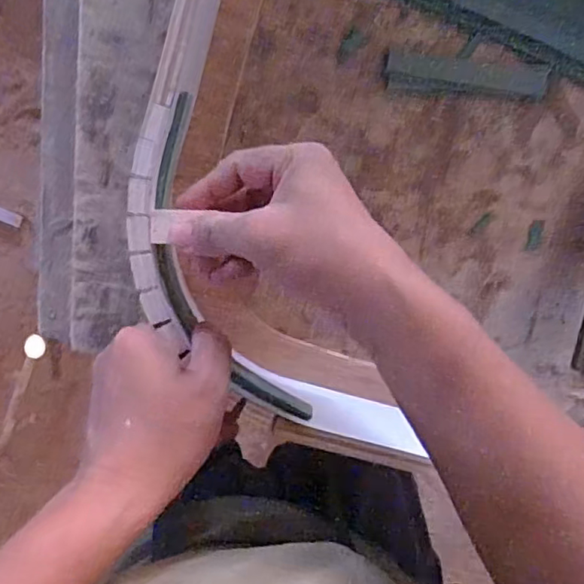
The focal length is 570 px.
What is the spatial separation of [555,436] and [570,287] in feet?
0.714

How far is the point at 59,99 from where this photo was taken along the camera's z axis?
0.424 meters

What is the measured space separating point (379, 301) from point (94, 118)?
268mm

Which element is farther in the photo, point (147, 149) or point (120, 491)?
point (147, 149)

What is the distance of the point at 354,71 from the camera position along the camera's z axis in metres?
0.426

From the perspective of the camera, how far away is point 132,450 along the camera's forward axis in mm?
298

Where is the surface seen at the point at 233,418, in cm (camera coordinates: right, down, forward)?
(-3.7, 8.0, 36.1)

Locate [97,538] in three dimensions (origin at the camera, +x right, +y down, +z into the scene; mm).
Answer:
(-95, 121, 279)

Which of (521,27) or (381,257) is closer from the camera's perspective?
(381,257)

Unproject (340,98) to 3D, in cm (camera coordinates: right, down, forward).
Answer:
(3.7, -14.6, 42.9)

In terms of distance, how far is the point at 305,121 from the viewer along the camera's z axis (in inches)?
16.96

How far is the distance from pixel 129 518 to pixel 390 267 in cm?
18.5

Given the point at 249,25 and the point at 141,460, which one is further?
the point at 249,25

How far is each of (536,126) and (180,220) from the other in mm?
284

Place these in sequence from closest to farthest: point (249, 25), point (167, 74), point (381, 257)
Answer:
point (381, 257) → point (167, 74) → point (249, 25)

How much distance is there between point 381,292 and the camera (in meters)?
0.288

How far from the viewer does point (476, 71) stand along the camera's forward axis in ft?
1.400

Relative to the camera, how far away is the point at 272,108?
42.6 cm

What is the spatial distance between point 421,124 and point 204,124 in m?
0.164

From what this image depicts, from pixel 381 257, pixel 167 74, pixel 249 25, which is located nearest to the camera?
pixel 381 257

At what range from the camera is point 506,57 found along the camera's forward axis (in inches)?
16.67

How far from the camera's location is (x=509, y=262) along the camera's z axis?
452 millimetres

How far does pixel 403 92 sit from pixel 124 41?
0.207 metres
